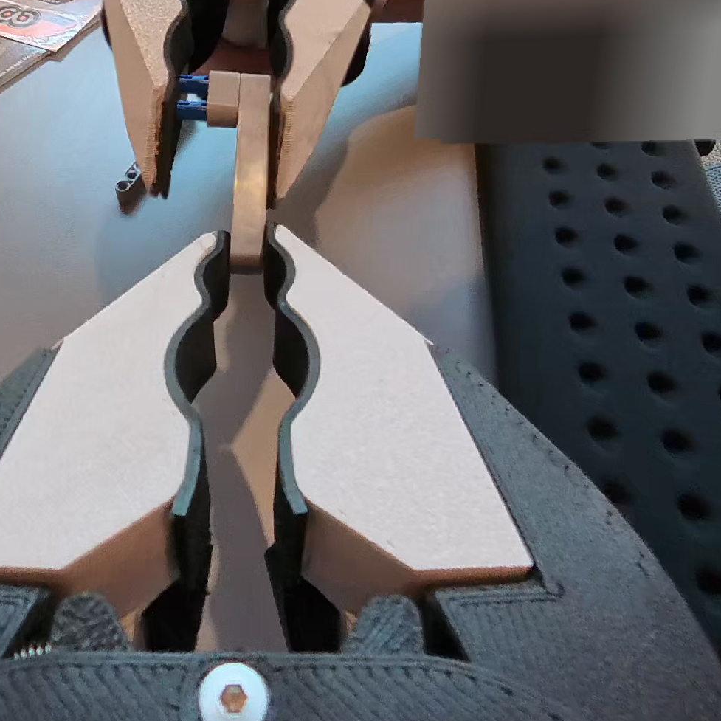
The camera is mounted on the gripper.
Q1. Ranking the grey table near column 34, row 192 and the short grey connector near column 224, row 99 by distance from the camera, which comes out farther?
A) the short grey connector B) the grey table
A1. B

Q2. Ranking the long grey beam near column 250, row 185 and point column 589, row 356 by distance from the camera, which comes out farther?
A) point column 589, row 356 B) the long grey beam near column 250, row 185
A2. A

Q3. Ranking point column 284, row 295 and point column 78, row 186 by distance from the camera, which comes out farther?
A) point column 78, row 186 B) point column 284, row 295
A3. A

